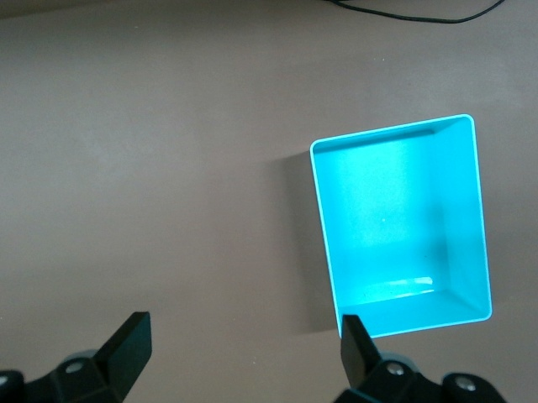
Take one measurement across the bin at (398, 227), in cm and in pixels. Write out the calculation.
Actual size ≈ 25.1 cm
Edges: (325, 241), (483, 216)
Size in pixels = sqrt((483 - 325)^2 + (241 - 216)^2) = 160 px
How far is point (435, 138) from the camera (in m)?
0.558
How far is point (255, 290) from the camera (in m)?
0.603
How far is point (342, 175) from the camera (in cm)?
57.1
